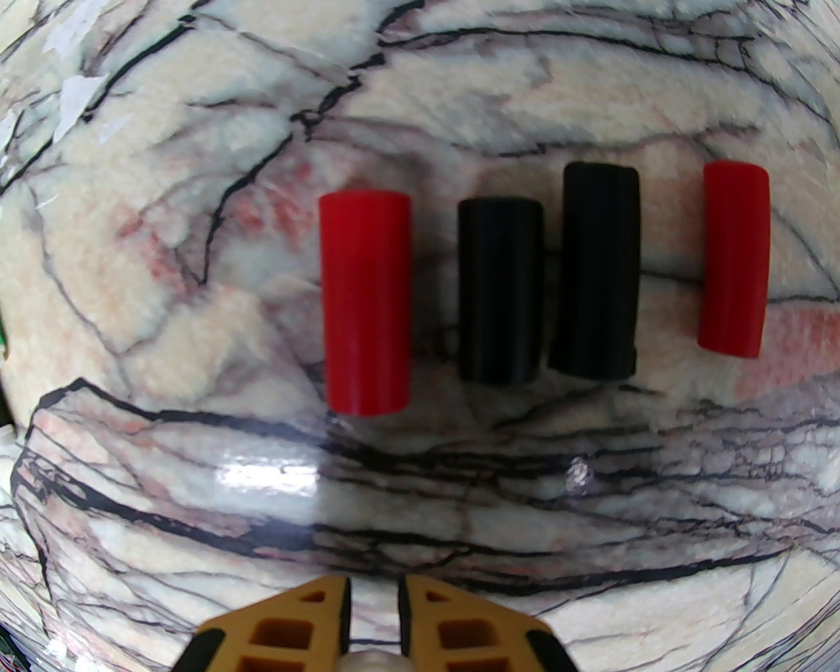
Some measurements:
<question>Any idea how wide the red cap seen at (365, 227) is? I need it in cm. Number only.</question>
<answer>1.5</answer>
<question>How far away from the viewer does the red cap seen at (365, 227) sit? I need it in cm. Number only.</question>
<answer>7.0</answer>
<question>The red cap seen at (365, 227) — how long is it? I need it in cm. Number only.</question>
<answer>3.8</answer>
